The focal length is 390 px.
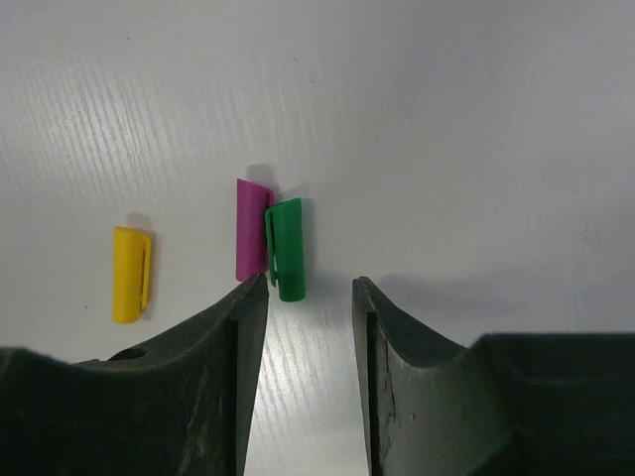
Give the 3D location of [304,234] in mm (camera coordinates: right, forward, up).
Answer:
(-9, 164, 0)

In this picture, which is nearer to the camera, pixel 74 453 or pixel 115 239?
pixel 74 453

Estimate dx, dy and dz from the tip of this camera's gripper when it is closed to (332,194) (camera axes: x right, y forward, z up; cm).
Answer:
(0.6, 1.1, 3.3)

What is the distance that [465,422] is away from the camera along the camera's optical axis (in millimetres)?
39

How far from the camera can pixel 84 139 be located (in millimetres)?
166

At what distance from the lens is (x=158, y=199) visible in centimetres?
16.7

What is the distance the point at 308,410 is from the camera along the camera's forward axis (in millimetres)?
176

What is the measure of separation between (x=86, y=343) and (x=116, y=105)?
4.31 inches

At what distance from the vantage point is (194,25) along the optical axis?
155mm

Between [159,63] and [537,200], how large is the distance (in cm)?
16.2

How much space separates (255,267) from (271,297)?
0.017m

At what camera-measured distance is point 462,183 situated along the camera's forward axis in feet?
0.508

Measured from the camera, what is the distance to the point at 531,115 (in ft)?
0.488

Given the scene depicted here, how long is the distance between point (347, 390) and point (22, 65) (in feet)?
0.647

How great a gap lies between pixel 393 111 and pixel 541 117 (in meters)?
0.056

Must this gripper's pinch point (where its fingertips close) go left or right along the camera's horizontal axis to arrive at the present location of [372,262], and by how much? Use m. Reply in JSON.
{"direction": "right", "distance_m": 0.023}

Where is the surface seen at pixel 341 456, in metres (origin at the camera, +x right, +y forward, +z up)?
(0.008, 0.178, -0.102)

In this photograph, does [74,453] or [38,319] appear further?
[38,319]

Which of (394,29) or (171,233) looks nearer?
(394,29)

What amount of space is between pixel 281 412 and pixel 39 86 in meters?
0.176

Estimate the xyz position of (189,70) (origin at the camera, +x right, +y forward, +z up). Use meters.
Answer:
(-0.055, 0.157, 0.067)

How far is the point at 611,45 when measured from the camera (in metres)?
0.143

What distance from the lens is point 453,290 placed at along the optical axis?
0.162m

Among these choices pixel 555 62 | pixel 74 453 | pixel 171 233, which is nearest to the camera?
pixel 74 453

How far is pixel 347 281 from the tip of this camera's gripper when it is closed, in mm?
20

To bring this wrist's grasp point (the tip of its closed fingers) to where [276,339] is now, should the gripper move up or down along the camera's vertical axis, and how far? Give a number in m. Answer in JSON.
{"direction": "down", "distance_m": 0.029}

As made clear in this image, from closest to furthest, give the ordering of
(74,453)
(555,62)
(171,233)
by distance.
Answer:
(74,453), (555,62), (171,233)
